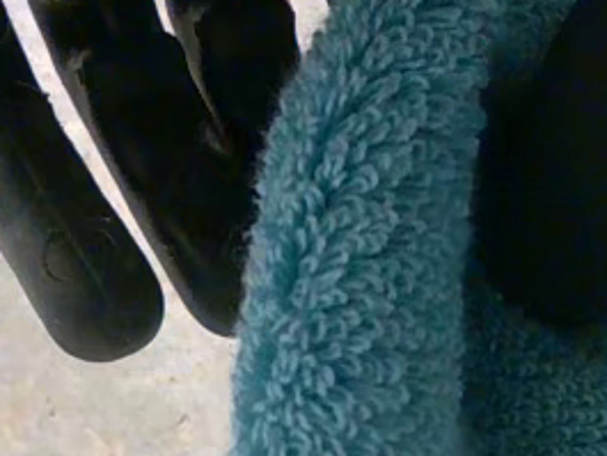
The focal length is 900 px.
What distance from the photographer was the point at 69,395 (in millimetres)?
692

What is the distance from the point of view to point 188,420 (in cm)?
69.2

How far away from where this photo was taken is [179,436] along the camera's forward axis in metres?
0.69

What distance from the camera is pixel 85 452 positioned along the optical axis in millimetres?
676
